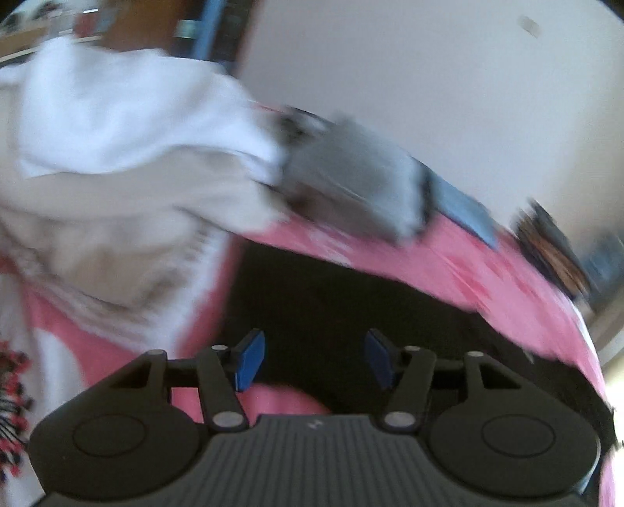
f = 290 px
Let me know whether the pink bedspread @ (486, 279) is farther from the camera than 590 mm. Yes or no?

no

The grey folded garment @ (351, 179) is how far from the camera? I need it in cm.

33.7 cm

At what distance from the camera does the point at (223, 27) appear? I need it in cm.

147.2 cm

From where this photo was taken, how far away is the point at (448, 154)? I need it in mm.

1357 mm

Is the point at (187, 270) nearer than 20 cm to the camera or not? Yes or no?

no

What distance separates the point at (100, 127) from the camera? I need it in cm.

16.3 cm

